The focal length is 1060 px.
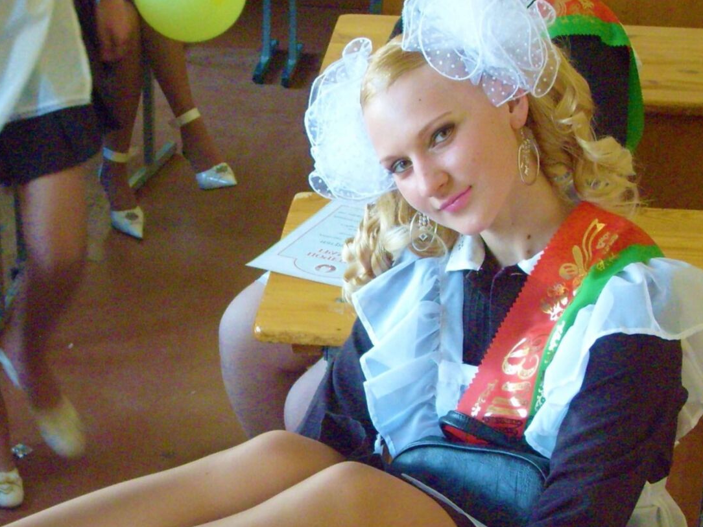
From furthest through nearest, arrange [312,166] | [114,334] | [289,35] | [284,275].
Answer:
[289,35] → [312,166] → [114,334] → [284,275]

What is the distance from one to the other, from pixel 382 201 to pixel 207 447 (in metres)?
1.15

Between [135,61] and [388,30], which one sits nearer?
[388,30]

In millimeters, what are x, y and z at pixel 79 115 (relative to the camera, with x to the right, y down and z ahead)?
(-561, -306, 2176)

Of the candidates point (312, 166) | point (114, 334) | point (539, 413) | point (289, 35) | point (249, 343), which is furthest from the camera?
point (289, 35)

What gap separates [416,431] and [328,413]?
123 millimetres

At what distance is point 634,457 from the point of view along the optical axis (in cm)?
119

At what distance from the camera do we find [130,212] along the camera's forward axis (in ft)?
11.2

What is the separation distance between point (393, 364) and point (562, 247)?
0.91ft

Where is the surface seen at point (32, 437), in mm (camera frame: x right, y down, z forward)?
(-754, 412, 2473)

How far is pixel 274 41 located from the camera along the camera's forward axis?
4.97 meters

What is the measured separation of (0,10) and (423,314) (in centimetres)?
111

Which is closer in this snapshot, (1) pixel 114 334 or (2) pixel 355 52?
(2) pixel 355 52

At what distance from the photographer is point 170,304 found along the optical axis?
3.05 meters

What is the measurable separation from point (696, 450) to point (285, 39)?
3.78 meters

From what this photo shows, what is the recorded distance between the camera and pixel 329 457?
4.41 ft

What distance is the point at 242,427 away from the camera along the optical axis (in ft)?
8.12

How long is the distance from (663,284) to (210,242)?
2300 millimetres

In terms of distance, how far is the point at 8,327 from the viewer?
107 inches

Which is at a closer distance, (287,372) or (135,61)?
(287,372)

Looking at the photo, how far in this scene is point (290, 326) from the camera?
150 cm

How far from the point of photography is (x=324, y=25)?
5.31 metres

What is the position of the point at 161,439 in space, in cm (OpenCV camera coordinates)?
(-45, 42, 248)
